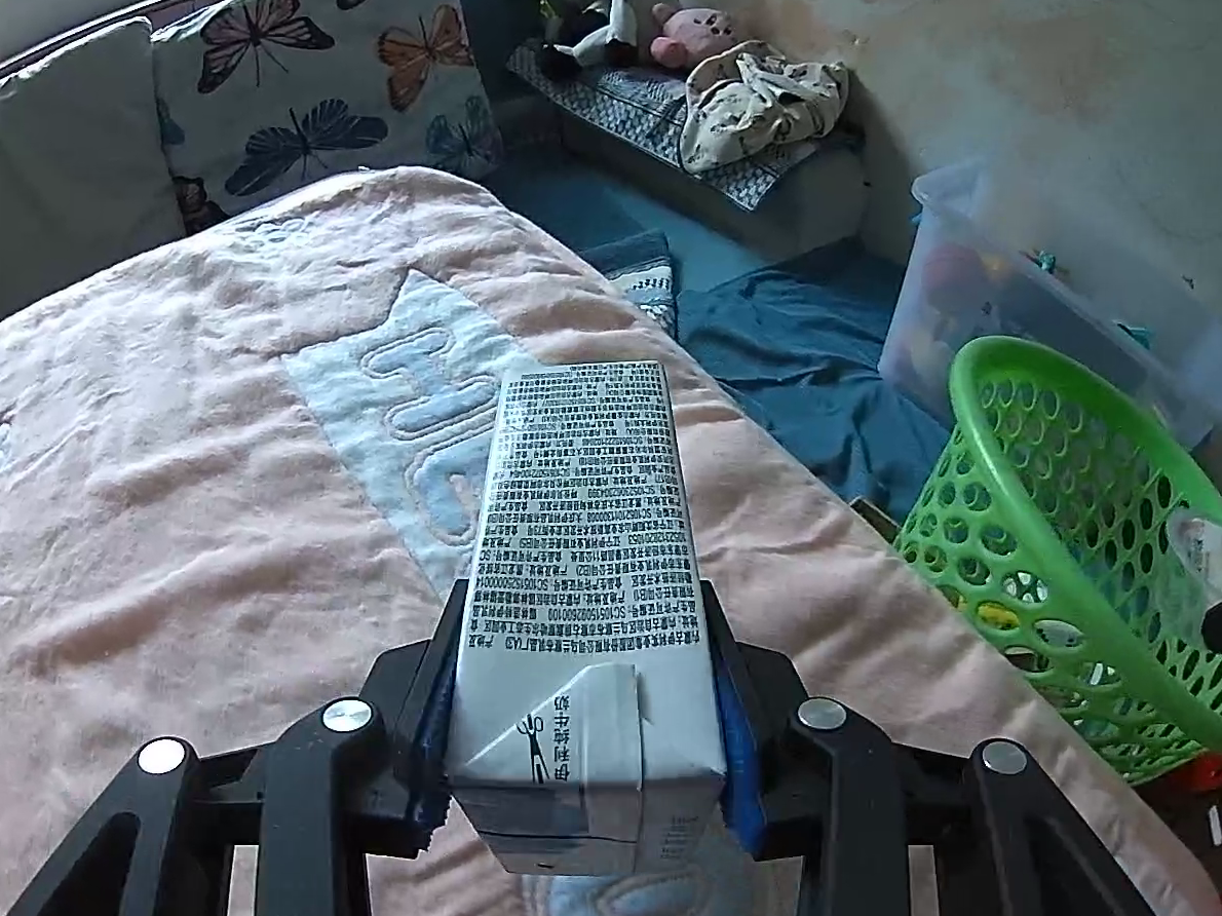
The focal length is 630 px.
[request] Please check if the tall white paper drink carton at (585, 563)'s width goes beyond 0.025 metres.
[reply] yes
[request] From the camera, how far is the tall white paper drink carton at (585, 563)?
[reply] 10.8 centimetres
